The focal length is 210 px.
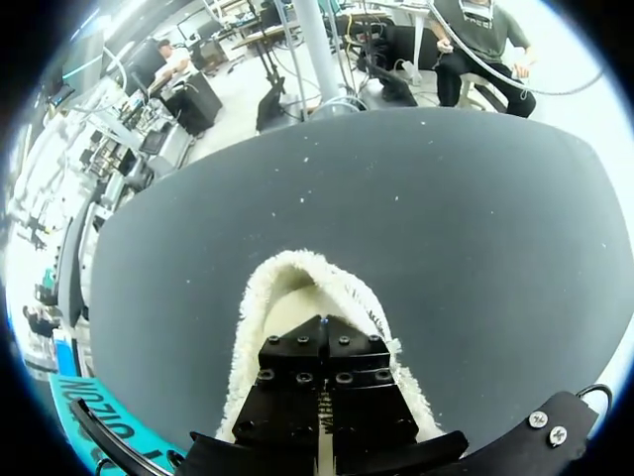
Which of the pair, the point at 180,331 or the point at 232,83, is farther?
the point at 232,83

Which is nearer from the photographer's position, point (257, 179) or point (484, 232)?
point (484, 232)

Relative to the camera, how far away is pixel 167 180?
0.23 meters

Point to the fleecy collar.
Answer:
(282, 283)

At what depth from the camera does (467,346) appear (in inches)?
4.06

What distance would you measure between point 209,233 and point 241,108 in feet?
6.57

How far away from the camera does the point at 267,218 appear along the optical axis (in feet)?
0.55

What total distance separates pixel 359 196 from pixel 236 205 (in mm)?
110

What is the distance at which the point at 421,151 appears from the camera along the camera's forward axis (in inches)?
6.23

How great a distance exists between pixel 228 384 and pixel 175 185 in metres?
0.24

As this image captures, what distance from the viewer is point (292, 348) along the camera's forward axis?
76 millimetres

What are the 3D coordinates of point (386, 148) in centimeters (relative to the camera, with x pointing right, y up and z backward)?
(5.6, 8.5, -16.6)

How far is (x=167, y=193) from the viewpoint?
22.3 cm

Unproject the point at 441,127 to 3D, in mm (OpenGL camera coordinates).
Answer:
(120, 118, -164)

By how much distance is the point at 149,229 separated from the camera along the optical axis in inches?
8.29

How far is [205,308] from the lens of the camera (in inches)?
6.01

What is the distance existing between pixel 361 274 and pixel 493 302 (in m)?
0.10

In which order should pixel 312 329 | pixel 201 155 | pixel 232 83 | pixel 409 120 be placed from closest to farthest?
1. pixel 312 329
2. pixel 409 120
3. pixel 201 155
4. pixel 232 83
